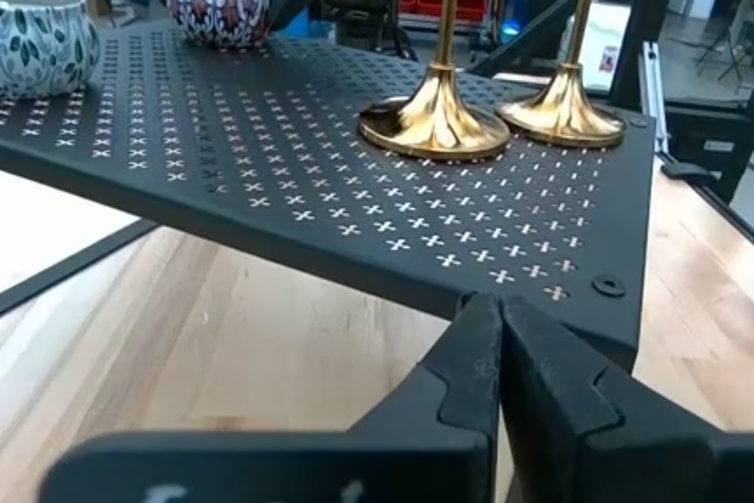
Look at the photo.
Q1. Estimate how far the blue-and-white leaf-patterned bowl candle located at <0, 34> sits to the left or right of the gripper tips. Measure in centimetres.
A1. 17.8 cm to the left

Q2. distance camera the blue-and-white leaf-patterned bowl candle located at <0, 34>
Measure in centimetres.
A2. 20.8 cm

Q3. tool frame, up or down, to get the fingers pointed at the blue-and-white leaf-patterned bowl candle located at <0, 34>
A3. up

